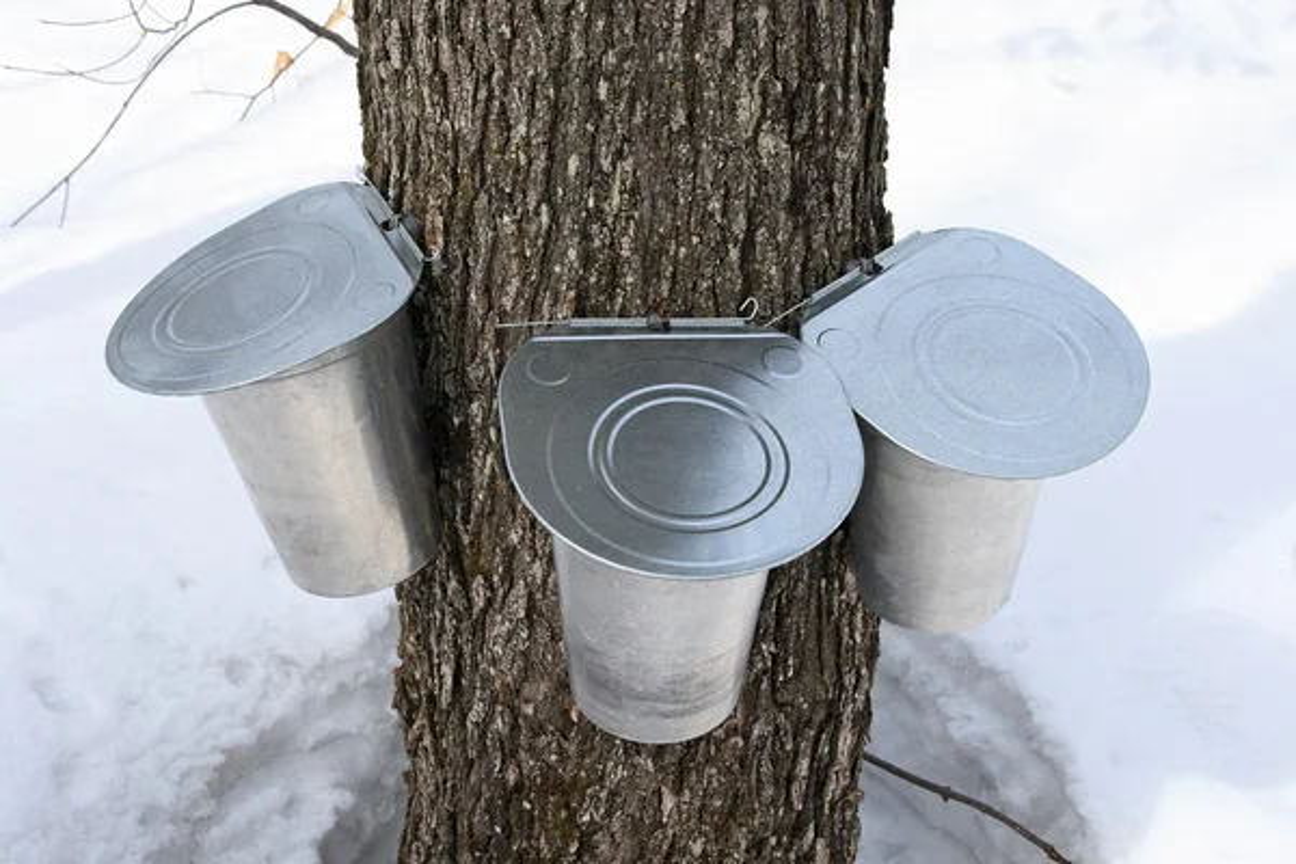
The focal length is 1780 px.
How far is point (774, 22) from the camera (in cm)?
140.0
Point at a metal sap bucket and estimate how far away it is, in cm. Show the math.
Location: (303, 379)
Edge pixels: (247, 219), (376, 590)
Span in the image = sqrt((376 - 247)**2 + (590 - 219)**2) = 393 px
Physical span ~ 32.0 cm
Depth = focal length * physical span / span in the image = 1780 * 32.0 / 393 = 144.9 cm
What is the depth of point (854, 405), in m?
1.389
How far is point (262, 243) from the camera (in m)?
1.499
